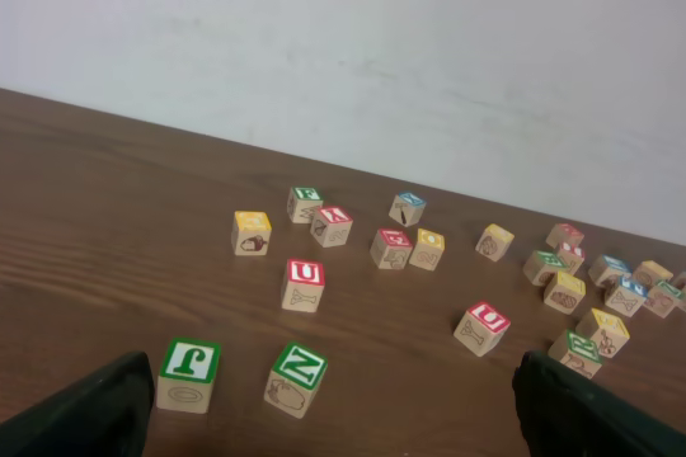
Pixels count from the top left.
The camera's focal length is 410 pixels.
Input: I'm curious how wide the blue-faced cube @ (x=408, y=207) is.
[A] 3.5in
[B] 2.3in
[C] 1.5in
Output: C
